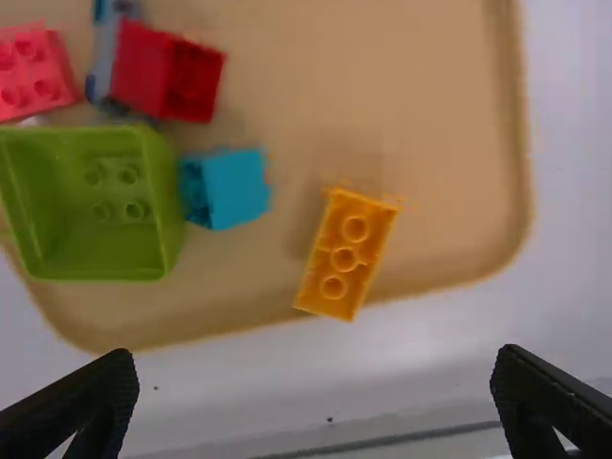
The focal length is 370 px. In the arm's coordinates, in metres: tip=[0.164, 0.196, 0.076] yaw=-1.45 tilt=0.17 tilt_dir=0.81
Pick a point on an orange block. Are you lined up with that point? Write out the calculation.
Orange block: at (347, 251)
Spot straight below the gripper: (334, 247)
Gap right in the picture ≈ 0.006 m
Gap up in the picture ≈ -0.003 m
Picture right, in the arm's axes = (cos(yaw), sin(yaw)) = (cos(-1.45), sin(-1.45)) = (0.121, -0.993)
Picture up, in the arm's axes = (-sin(yaw), cos(yaw)) = (0.993, 0.121)
Move = gap right · picture right + gap up · picture up = 0.006 · (0.121, -0.993) + (-0.003) · (0.993, 0.121) = (-0.002, -0.006) m
Target = tip + move = (0.164, 0.196) + (-0.002, -0.006) = (0.162, 0.190) m
Length of the move = √((-0.002)² + (-0.006)²) = 0.006 m
Lined up (within 0.02 m)? 0.006 < 0.02, so yes
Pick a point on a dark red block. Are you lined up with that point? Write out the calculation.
Dark red block: at (165, 75)
Spot straight below the gripper: (334, 247)
Gap right in the picture ≈ -0.067 m
Gap up in the picture ≈ 0.075 m
Picture right, in the arm's axes = (cos(yaw), sin(yaw)) = (cos(-1.45), sin(-1.45)) = (0.121, -0.993)
Picture up, in the arm's axes = (-sin(yaw), cos(yaw)) = (0.993, 0.121)
Move = gap right · picture right + gap up · picture up = -0.067 · (0.121, -0.993) + 0.075 · (0.993, 0.121) = (0.066, 0.076) m
Target = tip + move = (0.164, 0.196) + (0.066, 0.076) = (0.230, 0.272) m
Length of the move = √(0.066² + 0.076²) = 0.101 m
Lined up (within 0.02 m)? 0.101 ≥ 0.02, so no
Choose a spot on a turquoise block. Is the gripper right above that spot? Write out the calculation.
Turquoise block: at (229, 188)
Spot straight below the gripper: (334, 247)
Gap right in the picture ≈ -0.047 m
Gap up in the picture ≈ 0.028 m
Picture right, in the arm's axes = (cos(yaw), sin(yaw)) = (cos(-1.45), sin(-1.45)) = (0.121, -0.993)
Picture up, in the arm's axes = (-sin(yaw), cos(yaw)) = (0.993, 0.121)
Move = gap right · picture right + gap up · picture up = -0.047 · (0.121, -0.993) + 0.028 · (0.993, 0.121) = (0.022, 0.050) m
Target = tip + move = (0.164, 0.196) + (0.022, 0.050) = (0.186, 0.246) m
Length of the move = √(0.022² + 0.050²) = 0.055 m
Lined up (within 0.02 m)? 0.055 ≥ 0.02, so no
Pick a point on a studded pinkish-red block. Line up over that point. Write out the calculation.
Studded pinkish-red block: at (34, 75)
Spot straight below the gripper: (334, 247)
Gap right in the picture ≈ -0.133 m
Gap up in the picture ≈ 0.077 m
Picture right, in the arm's axes = (cos(yaw), sin(yaw)) = (cos(-1.45), sin(-1.45)) = (0.121, -0.993)
Picture up, in the arm's axes = (-sin(yaw), cos(yaw)) = (0.993, 0.121)
Move = gap right · picture right + gap up · picture up = -0.133 · (0.121, -0.993) + 0.077 · (0.993, 0.121) = (0.060, 0.141) m
Target = tip + move = (0.164, 0.196) + (0.060, 0.141) = (0.224, 0.337) m
Length of the move = √(0.060² + 0.141²) = 0.153 m
Lined up before moving (within 0.02 m)? 0.153 ≥ 0.02, so no
